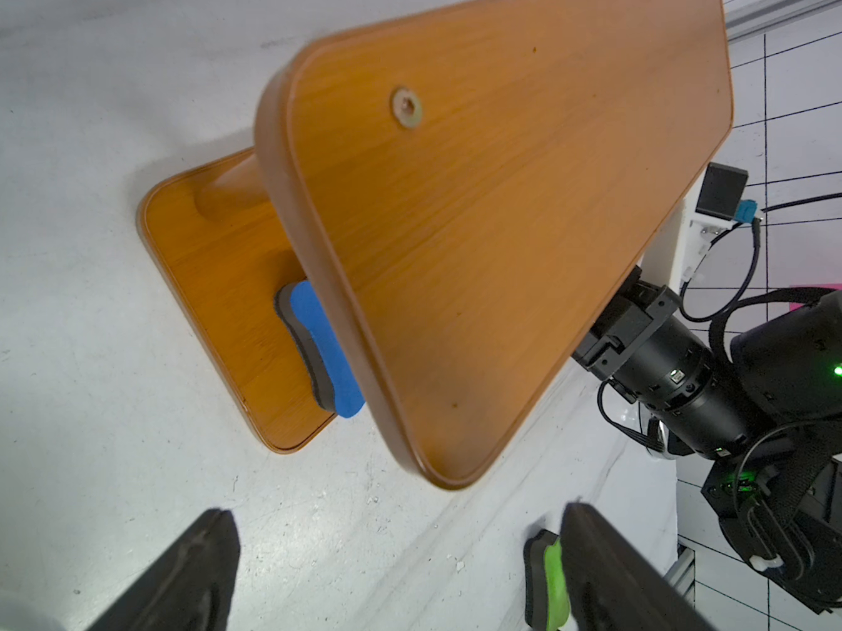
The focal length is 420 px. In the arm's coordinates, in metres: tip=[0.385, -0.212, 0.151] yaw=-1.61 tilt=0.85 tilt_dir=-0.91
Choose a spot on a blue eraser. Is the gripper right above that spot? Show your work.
Blue eraser: pixel (301, 311)
Going straight down, the gripper lands at: (197, 408)
Error right in the image ≈ 0.037 m
Error up in the image ≈ 0.042 m
Image right, in the arm's axes = (cos(yaw), sin(yaw)) = (cos(-1.61), sin(-1.61)) = (-0.039, -0.999)
Image up, in the arm's axes = (-sin(yaw), cos(yaw)) = (0.999, -0.039)
Move = error right * image right + error up * image up = 0.037 * (-0.039, -0.999) + 0.042 * (0.999, -0.039) = (0.041, -0.039) m
Target = tip + move = (0.385, -0.212) + (0.041, -0.039) = (0.426, -0.251) m
Length of the move = sqrt(0.041^2 + (-0.039)^2) = 0.057 m
Lined up (within 0.02 m)? 0.057 >= 0.02, so no
